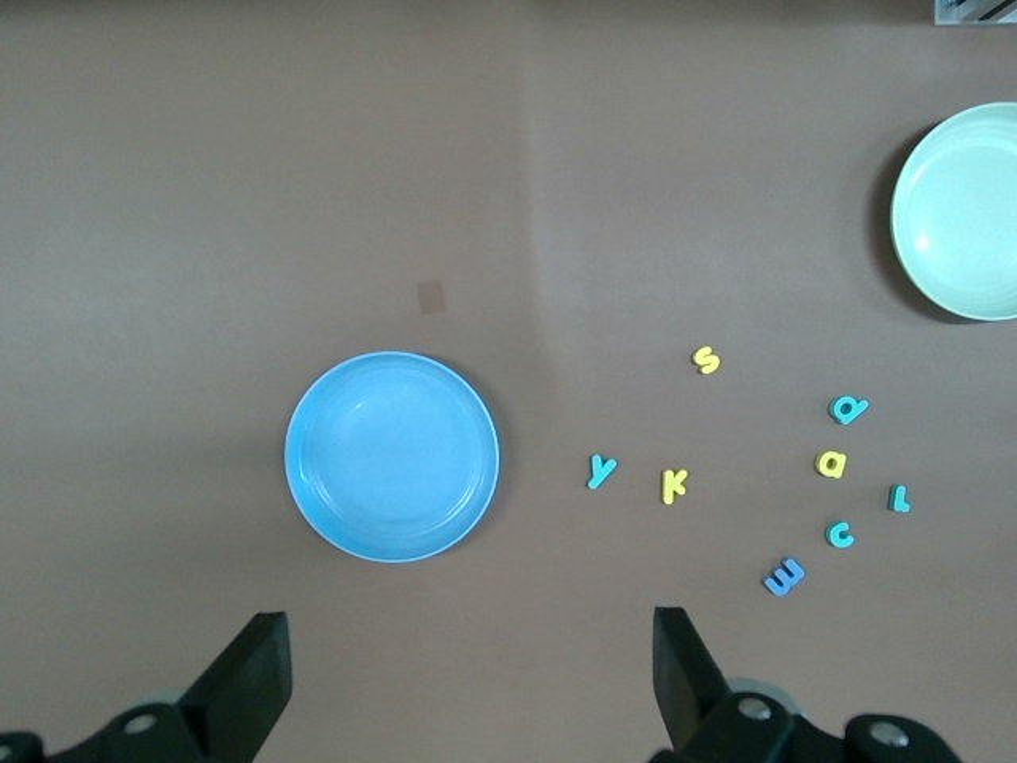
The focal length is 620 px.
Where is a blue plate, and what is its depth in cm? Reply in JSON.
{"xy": [390, 437], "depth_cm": 58.6}
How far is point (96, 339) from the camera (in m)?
0.58
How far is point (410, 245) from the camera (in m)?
0.58
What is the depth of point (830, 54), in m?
0.57
